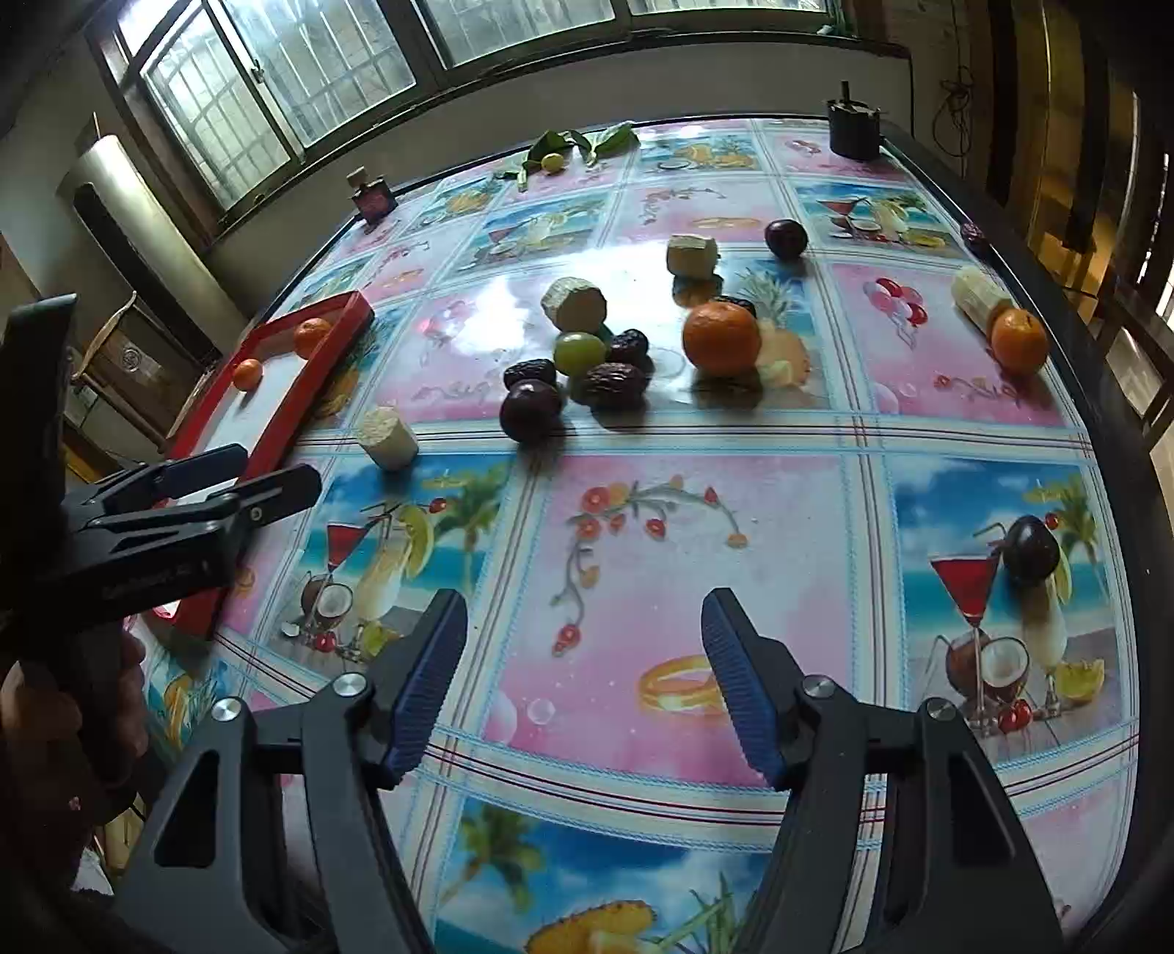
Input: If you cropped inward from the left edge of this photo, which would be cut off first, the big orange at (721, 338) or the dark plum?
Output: the dark plum
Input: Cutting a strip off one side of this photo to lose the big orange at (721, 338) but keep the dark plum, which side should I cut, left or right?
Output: right
